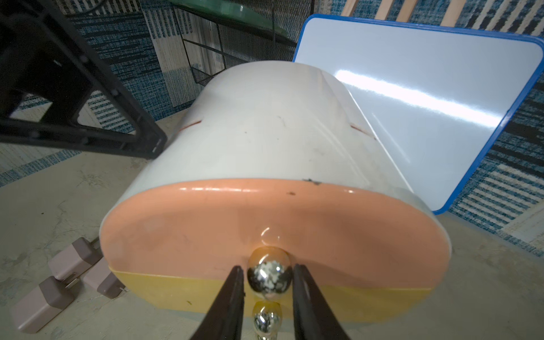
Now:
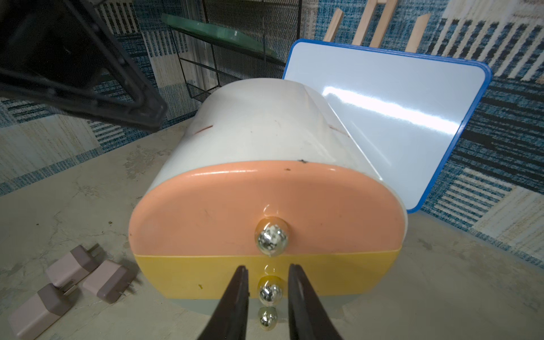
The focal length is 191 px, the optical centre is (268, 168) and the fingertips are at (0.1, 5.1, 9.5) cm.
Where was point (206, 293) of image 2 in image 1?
[195, 308]
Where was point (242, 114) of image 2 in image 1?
[239, 109]
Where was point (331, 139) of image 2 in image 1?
[353, 146]
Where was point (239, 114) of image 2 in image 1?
[235, 110]
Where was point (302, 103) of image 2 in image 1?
[317, 95]
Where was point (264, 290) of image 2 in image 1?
[259, 318]
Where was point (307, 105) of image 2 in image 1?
[323, 97]
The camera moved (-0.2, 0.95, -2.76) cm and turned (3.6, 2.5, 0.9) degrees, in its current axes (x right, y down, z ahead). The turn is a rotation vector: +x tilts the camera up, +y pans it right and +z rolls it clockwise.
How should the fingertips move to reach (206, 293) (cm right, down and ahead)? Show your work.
Same point in image 1: (195, 308)
Lens distortion: small
Corrected for the turn = (195, 308) rotated by (-3.6, -2.5, -0.9) degrees = (184, 332)
Shift in y = 332 - 293 = 39 px
Pixels from centre = 332 - 168 = 164 px
Depth = (focal length * move down - pixels from centre * move ahead) / shift = (191 * 0.95 - 164 * (-2.76)) / 39 = (181.45 - (-452.64)) / 39 = 634.09 / 39 = 16.3 cm
Right of the camera ~ -5.3 cm
Down from the camera ~ 10.0 cm
From the fingertips = (right, down, depth) - fingertips = (-5.3, 10.0, 16.3) - (0.1, 5.1, 9.5) = (-5.4, 4.9, 6.8) cm
Between the fingers? no
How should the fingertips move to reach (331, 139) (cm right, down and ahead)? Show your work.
Same point in image 1: (353, 146)
Lens distortion: small, but non-square pixels can throw off triangulation
Depth ~ 14.0 cm
Right of the camera = (x - centre x) * depth / focal length = (331 - 268) * 14.0 / 191 = 4.6 cm
Down from the camera = (y - centre y) * depth / focal length = (139 - 168) * 14.0 / 191 = -2.1 cm
From the fingertips = (right, down, depth) - fingertips = (4.6, -2.1, 14.0) - (0.1, 5.1, 9.5) = (4.5, -7.2, 4.5) cm
Between the fingers? no
